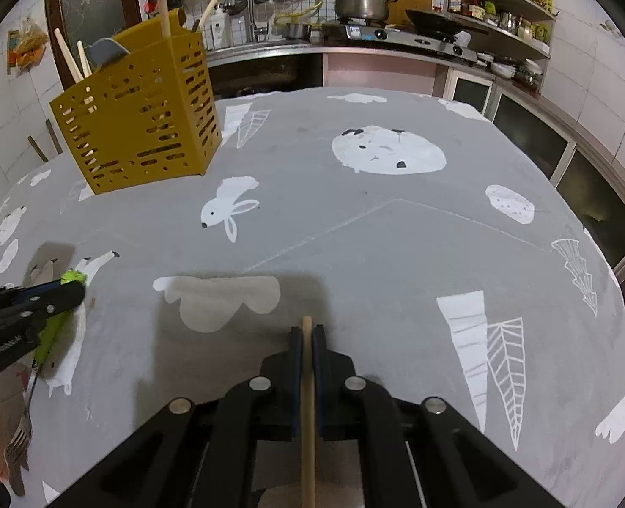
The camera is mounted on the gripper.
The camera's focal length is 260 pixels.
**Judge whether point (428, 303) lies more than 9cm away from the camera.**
Yes

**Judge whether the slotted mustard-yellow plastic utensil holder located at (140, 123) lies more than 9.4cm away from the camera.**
Yes

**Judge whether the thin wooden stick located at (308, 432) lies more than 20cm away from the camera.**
No

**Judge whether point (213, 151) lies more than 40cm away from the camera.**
No

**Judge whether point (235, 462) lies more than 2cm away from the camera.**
Yes

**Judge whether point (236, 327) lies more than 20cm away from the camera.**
No

